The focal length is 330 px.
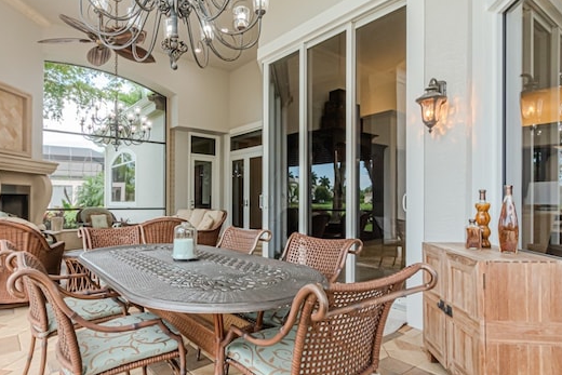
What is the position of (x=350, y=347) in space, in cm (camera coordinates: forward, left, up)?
(119, -25, -58)

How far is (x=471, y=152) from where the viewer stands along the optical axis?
2721 mm

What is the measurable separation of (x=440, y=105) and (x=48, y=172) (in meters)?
6.44

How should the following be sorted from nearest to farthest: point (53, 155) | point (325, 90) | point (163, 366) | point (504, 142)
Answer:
point (163, 366)
point (504, 142)
point (325, 90)
point (53, 155)

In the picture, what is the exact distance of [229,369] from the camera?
2106 mm

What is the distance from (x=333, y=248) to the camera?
2.24 meters

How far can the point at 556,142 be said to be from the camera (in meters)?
2.11

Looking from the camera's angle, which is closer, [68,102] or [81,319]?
[81,319]

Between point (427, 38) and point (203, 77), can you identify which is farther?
point (203, 77)

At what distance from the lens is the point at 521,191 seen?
2.40 metres

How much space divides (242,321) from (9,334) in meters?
2.09

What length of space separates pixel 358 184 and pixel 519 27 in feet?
5.93

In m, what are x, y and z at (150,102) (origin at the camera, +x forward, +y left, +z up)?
(8.37, 3.36, 2.18)

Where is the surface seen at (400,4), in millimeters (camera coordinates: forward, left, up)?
(3371, -1132, 1750)

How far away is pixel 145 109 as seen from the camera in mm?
8493

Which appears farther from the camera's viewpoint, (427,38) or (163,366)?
(427,38)

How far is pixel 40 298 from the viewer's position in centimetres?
133

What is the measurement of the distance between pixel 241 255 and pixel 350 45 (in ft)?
9.07

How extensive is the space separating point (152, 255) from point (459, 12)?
9.75 feet

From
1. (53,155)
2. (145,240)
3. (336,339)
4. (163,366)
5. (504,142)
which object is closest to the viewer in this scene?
(336,339)

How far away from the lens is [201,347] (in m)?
1.73

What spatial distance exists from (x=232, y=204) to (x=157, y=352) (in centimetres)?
710

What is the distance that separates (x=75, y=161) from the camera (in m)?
7.13
